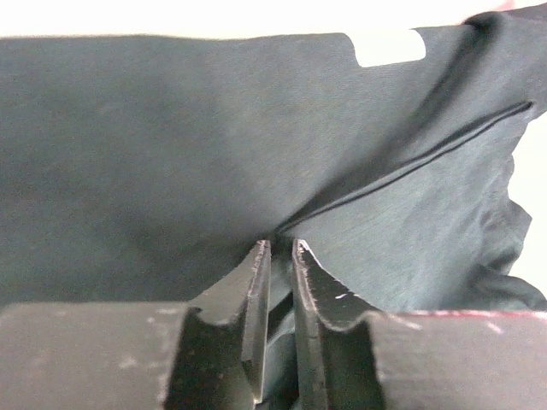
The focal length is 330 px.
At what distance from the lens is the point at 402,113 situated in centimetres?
17.3

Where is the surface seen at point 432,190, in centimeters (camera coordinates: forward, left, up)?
(19.9, -9.2, 0.9)

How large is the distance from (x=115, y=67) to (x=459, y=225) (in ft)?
0.751

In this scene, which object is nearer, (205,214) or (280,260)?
(205,214)

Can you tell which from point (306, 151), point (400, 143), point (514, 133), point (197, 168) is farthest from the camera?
point (514, 133)

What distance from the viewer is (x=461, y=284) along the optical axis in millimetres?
260

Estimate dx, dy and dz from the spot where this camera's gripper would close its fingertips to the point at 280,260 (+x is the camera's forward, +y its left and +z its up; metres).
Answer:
(0.008, 0.000, -0.006)

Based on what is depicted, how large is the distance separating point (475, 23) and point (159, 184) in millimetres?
198

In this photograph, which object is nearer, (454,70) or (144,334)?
(144,334)

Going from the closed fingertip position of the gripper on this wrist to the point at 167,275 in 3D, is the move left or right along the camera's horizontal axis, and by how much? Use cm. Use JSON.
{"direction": "left", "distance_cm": 4.3}

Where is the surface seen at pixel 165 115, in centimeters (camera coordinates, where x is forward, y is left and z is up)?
(11.0, 3.7, 3.0)

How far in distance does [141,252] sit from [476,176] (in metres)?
0.213

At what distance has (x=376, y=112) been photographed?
163 millimetres

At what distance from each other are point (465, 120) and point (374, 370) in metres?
0.197

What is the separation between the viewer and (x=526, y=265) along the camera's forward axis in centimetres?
35.1

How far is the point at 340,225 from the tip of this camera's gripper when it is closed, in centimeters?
3.6

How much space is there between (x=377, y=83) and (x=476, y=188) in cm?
12.4

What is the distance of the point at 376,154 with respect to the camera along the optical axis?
0.169 metres

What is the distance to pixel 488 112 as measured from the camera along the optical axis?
199mm

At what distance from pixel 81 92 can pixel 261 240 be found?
0.087m

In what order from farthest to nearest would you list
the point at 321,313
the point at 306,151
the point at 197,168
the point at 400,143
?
1. the point at 400,143
2. the point at 306,151
3. the point at 197,168
4. the point at 321,313

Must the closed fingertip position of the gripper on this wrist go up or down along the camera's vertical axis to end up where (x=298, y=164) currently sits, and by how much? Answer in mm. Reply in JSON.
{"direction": "up", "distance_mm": 37}

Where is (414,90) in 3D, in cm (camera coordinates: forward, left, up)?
(17.4, -7.2, 6.0)

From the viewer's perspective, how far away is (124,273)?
0.118 meters

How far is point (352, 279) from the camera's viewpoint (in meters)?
0.180

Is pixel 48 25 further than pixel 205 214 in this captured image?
No

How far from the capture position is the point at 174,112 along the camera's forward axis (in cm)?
11.1
